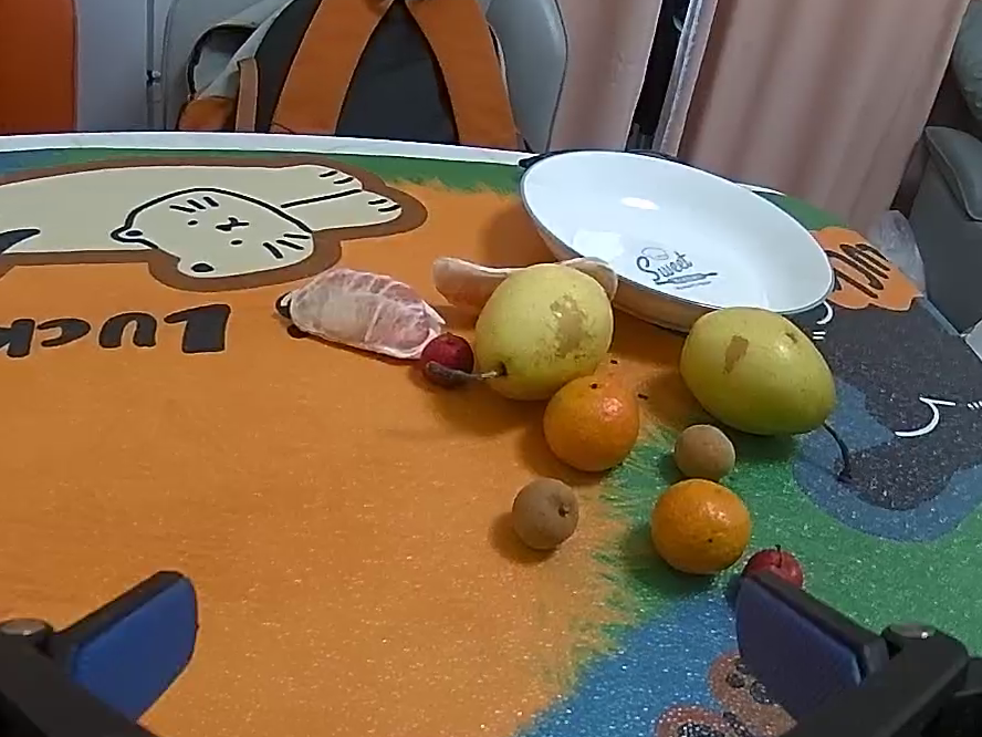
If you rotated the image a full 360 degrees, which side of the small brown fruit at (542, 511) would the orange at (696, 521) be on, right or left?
Right.
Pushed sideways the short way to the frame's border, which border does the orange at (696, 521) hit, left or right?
Right.
